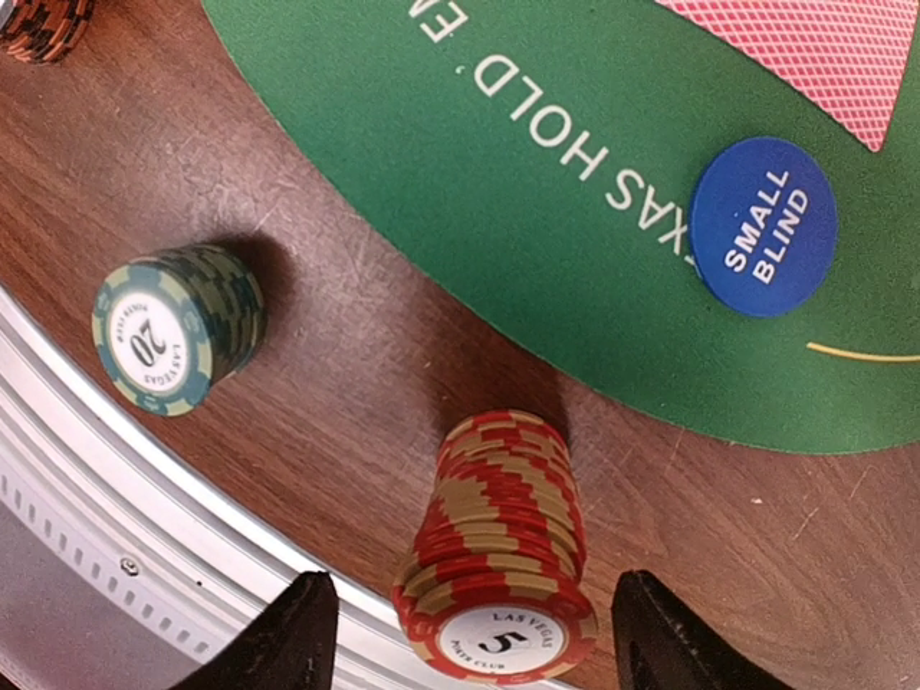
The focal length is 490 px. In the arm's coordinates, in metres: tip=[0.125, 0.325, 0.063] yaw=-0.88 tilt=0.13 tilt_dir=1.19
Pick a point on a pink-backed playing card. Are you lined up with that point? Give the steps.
Pink-backed playing card: at (841, 51)
Spot straight below the gripper: (475, 602)
Gap right in the image ≈ 0.105 m
Gap up in the image ≈ 0.129 m
Image right, in the arm's axes = (cos(yaw), sin(yaw)) = (cos(-0.88), sin(-0.88)) = (0.637, -0.771)
Image up, in the arm's axes = (-sin(yaw), cos(yaw)) = (0.771, 0.637)
Move = gap right * image right + gap up * image up = 0.105 * (0.637, -0.771) + 0.129 * (0.771, 0.637) = (0.166, 0.001) m
Target = tip + move = (0.125, 0.325) + (0.166, 0.001) = (0.291, 0.326) m
Length of the move = sqrt(0.166^2 + 0.001^2) = 0.166 m
Lined up (within 0.02 m)? 0.166 >= 0.02, so no
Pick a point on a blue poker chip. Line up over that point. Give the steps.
Blue poker chip: at (765, 207)
Spot straight below the gripper: (475, 602)
Gap right in the image ≈ 0.074 m
Gap up in the image ≈ 0.079 m
Image right, in the arm's axes = (cos(yaw), sin(yaw)) = (cos(-0.88), sin(-0.88)) = (0.637, -0.771)
Image up, in the arm's axes = (-sin(yaw), cos(yaw)) = (0.771, 0.637)
Move = gap right * image right + gap up * image up = 0.074 * (0.637, -0.771) + 0.079 * (0.771, 0.637) = (0.108, -0.007) m
Target = tip + move = (0.125, 0.325) + (0.108, -0.007) = (0.233, 0.318) m
Length of the move = sqrt(0.108^2 + (-0.007)^2) = 0.108 m
Lined up before moving (within 0.02 m)? 0.108 >= 0.02, so no
